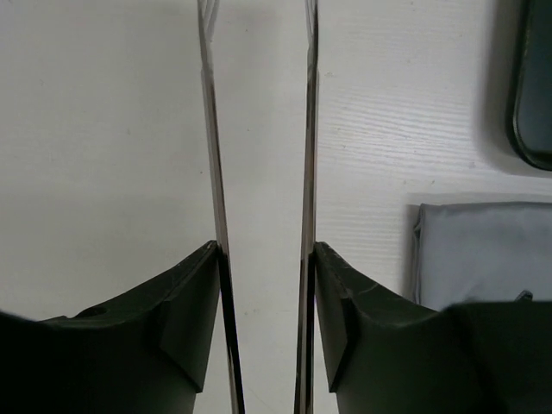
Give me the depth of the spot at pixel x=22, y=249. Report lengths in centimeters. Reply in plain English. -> Looking through the camera, the spot at pixel x=22, y=249 is about 25.6 centimeters away.
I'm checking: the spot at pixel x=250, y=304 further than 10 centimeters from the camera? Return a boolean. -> true
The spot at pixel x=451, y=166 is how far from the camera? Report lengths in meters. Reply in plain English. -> Measured from the camera, the spot at pixel x=451, y=166 is 0.261 meters away.
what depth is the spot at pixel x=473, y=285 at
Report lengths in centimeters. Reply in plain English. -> The spot at pixel x=473, y=285 appears at a camera distance of 26.4 centimeters.
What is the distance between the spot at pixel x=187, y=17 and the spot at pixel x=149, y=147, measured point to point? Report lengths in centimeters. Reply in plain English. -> Taking depth into account, the spot at pixel x=187, y=17 and the spot at pixel x=149, y=147 are 9.9 centimeters apart.
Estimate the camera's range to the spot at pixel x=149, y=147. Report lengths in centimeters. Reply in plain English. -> The camera is separated from the spot at pixel x=149, y=147 by 25.2 centimeters.
